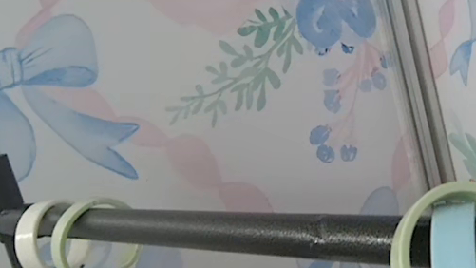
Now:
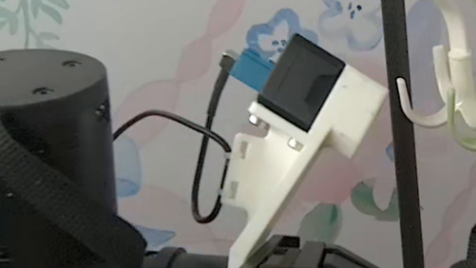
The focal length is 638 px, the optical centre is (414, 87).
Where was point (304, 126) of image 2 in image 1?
moved
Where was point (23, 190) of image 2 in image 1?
moved
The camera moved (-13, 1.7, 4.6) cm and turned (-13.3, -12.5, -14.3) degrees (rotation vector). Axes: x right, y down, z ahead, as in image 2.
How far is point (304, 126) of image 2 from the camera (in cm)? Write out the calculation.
In image 1: it moved, so can't triangulate
Depth ≈ 25.2 cm
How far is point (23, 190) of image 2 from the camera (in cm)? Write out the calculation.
In image 1: it moved, so can't triangulate
Depth ≈ 20.3 cm
